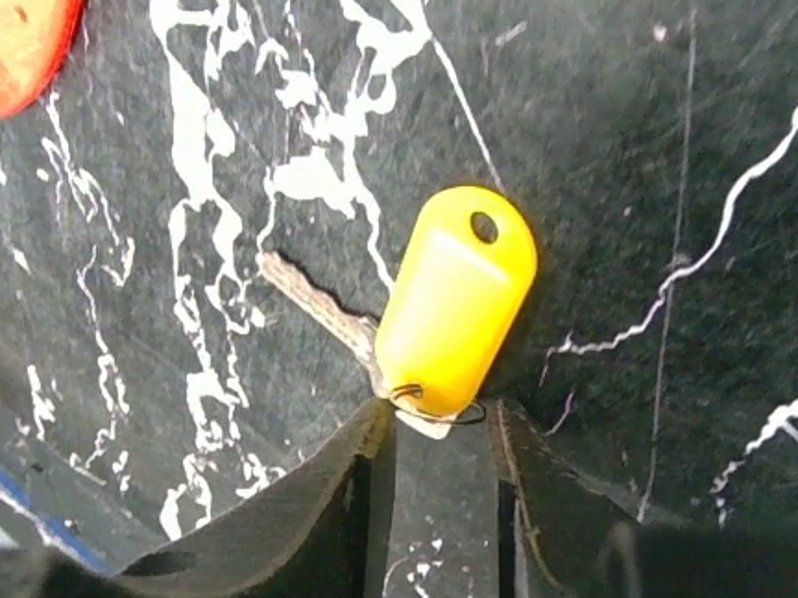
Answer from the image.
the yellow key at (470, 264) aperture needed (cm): 2.2
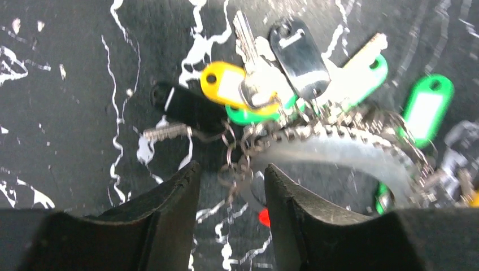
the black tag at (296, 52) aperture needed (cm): 2.2
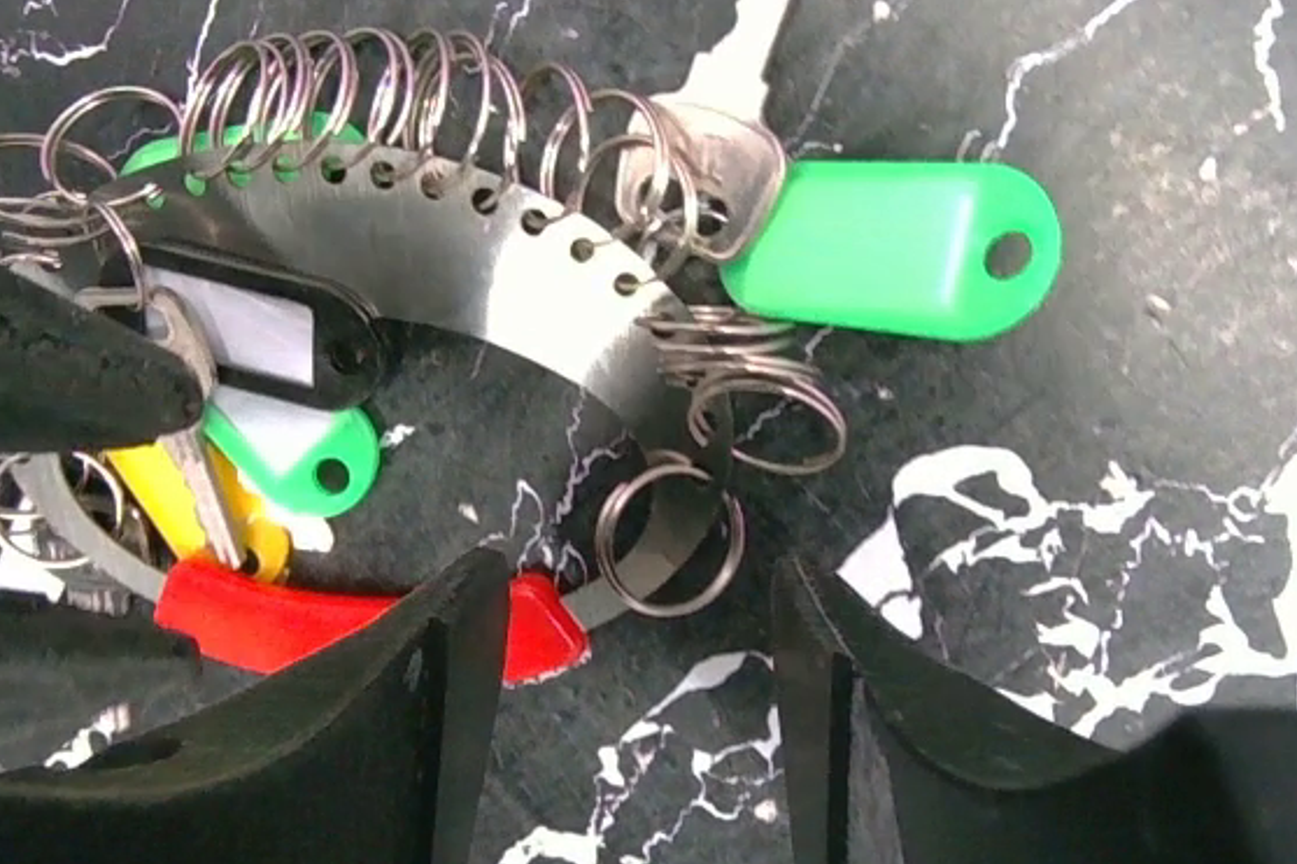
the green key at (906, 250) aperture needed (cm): 2.2
